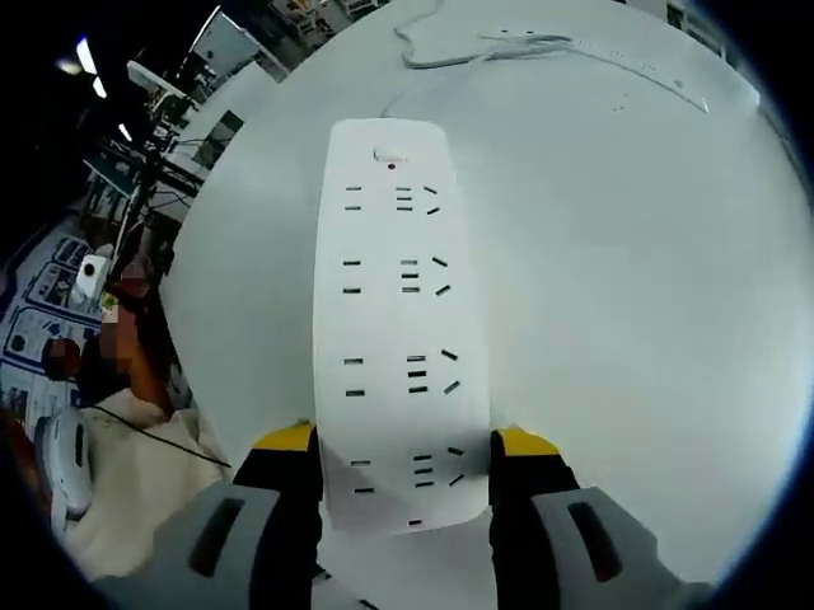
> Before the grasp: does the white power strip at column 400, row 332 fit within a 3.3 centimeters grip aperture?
No
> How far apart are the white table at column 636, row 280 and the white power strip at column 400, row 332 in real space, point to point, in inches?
~5.1 inches
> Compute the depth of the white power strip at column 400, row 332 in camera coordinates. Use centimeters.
~9.7 centimeters
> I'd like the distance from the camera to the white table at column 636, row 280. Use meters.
~0.106 meters
